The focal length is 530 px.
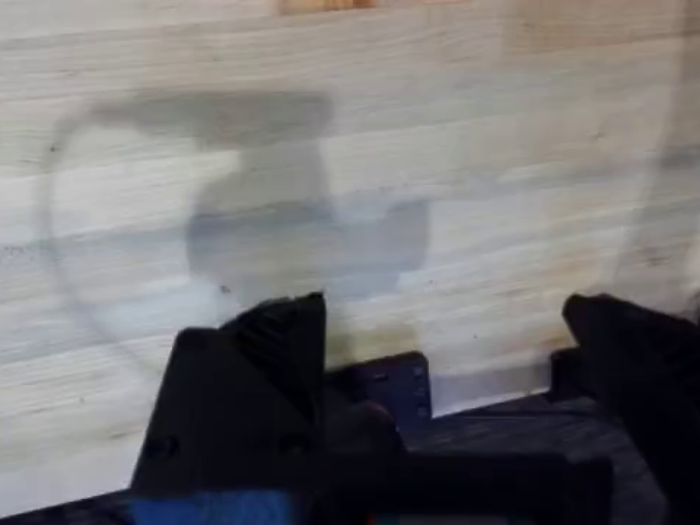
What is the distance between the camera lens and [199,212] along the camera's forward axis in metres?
0.411

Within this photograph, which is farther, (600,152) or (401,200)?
(600,152)

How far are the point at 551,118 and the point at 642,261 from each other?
0.172m

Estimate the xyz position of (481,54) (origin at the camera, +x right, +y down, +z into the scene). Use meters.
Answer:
(0.107, -0.169, 0.439)

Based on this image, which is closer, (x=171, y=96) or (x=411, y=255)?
(x=171, y=96)

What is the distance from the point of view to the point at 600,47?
0.463m

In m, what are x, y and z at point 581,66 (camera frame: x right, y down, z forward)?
(0.196, -0.167, 0.463)

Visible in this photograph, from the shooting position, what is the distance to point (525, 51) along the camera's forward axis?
44.8cm

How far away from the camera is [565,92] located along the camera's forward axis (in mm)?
464

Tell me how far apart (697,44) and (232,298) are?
46.3 centimetres

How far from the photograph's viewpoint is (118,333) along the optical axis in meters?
0.416

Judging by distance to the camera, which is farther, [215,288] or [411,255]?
[411,255]

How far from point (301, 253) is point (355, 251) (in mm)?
46

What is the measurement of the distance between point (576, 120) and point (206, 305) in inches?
13.97

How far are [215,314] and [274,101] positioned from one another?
0.176 meters

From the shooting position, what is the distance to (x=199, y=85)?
0.391 metres

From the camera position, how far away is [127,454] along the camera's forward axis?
439mm

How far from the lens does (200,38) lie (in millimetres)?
384

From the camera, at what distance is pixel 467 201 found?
1.524ft

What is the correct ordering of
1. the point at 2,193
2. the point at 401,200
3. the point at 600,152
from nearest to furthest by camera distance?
the point at 2,193 < the point at 401,200 < the point at 600,152

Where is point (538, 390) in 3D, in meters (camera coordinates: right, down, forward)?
(0.184, 0.125, 0.528)

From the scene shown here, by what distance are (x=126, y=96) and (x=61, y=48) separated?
0.051 metres

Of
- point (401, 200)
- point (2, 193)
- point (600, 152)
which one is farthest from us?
point (600, 152)
